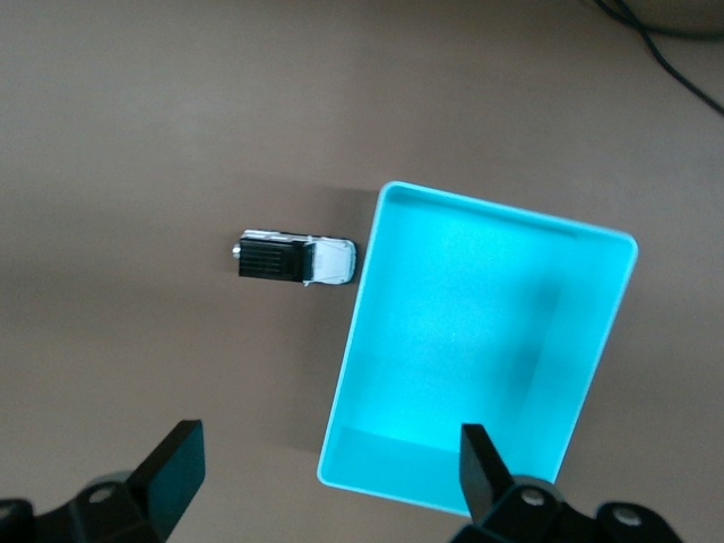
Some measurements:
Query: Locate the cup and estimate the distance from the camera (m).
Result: not in frame
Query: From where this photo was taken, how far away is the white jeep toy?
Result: 0.390 metres
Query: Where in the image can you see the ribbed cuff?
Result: not in this picture
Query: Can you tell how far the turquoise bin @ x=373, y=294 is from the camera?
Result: 0.438 metres
